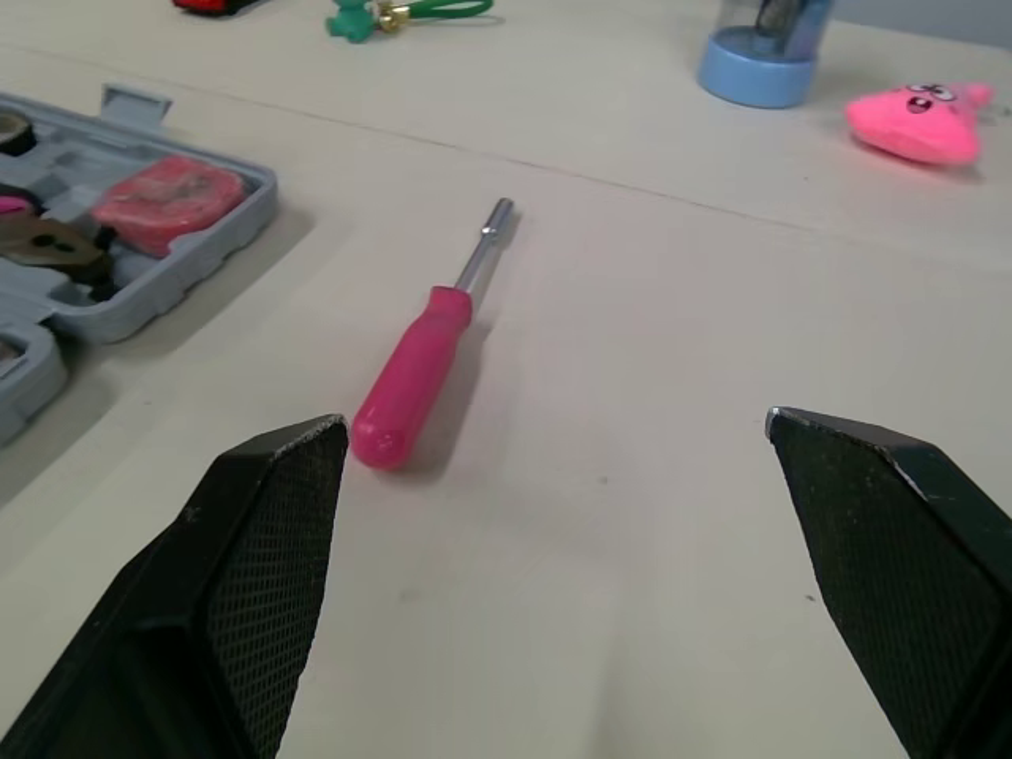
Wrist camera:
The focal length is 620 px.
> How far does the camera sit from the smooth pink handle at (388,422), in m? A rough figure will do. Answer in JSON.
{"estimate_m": 0.20}
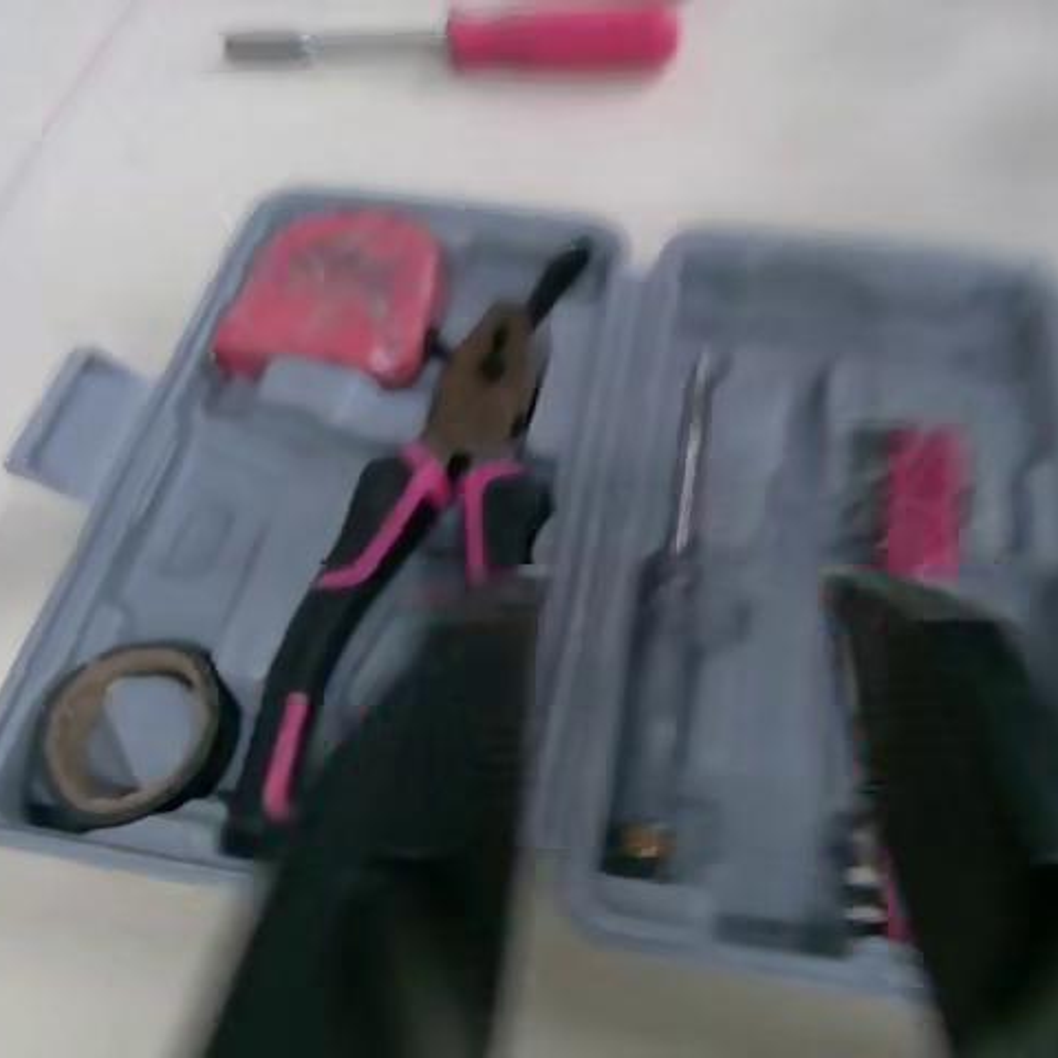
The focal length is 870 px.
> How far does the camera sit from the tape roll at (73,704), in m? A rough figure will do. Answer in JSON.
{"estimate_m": 0.20}
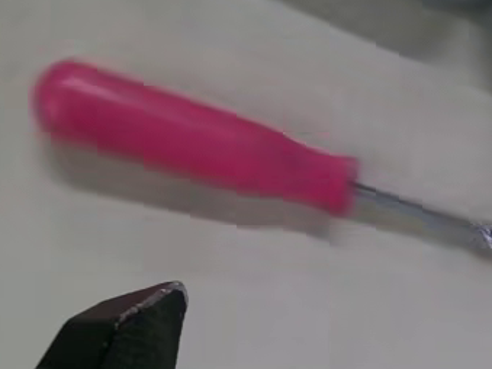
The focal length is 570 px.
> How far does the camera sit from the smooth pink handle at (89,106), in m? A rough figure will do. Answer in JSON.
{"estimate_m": 0.14}
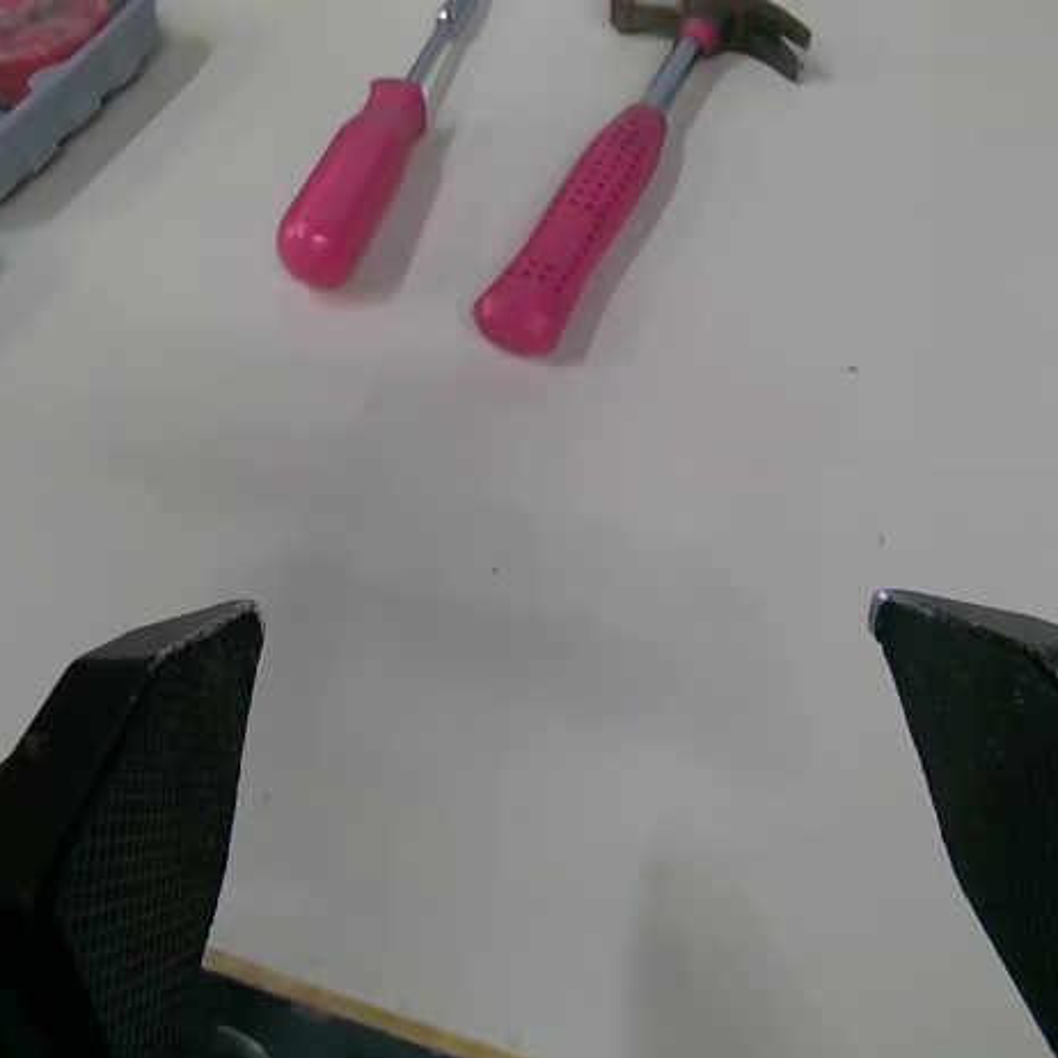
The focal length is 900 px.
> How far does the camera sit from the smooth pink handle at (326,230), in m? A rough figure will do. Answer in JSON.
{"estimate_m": 0.24}
